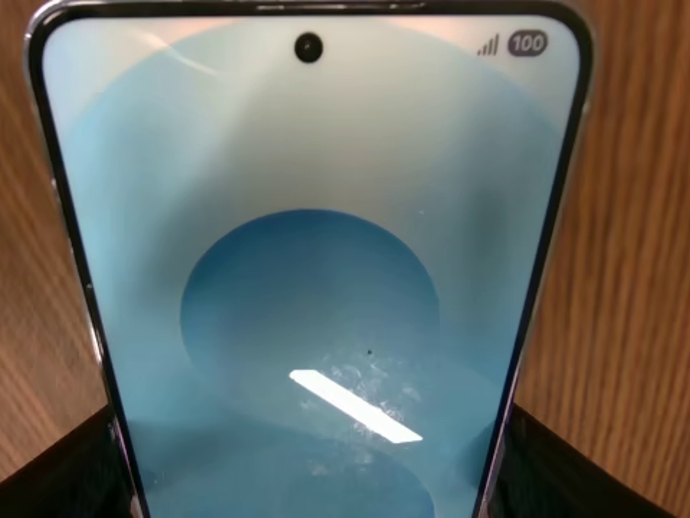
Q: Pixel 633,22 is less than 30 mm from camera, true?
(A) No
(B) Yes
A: A
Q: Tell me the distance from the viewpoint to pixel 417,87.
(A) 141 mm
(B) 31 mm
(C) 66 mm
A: C
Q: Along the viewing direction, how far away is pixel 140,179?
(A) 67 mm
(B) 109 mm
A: A
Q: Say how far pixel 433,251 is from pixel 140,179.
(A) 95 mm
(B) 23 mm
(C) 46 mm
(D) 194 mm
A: C
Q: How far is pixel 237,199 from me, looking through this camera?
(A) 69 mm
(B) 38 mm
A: A
